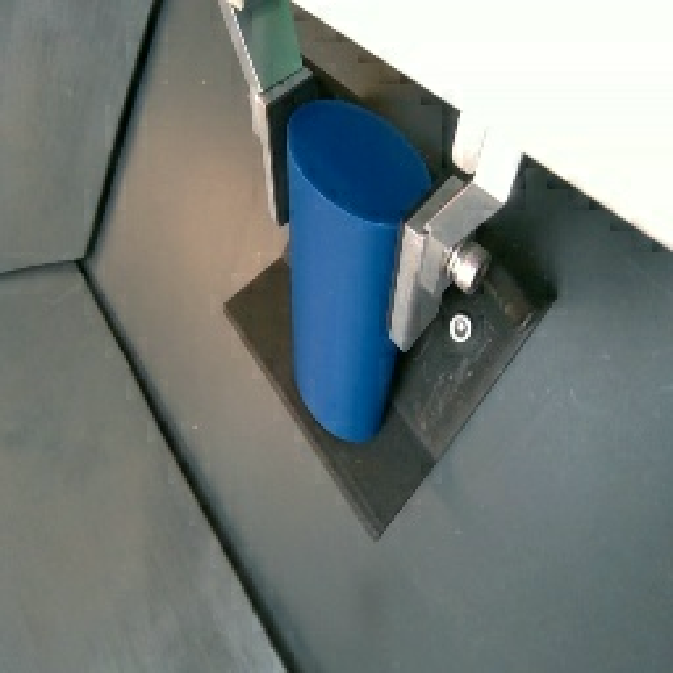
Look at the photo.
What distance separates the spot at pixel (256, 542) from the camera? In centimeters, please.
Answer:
27.5
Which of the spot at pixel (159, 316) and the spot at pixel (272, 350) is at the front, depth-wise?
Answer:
spot at pixel (272, 350)
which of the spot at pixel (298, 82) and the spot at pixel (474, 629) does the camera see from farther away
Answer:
spot at pixel (474, 629)
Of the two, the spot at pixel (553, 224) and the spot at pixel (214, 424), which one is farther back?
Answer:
spot at pixel (214, 424)
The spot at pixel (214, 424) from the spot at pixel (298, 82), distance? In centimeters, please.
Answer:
20.2
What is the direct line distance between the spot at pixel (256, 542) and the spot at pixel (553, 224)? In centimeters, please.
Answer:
22.5
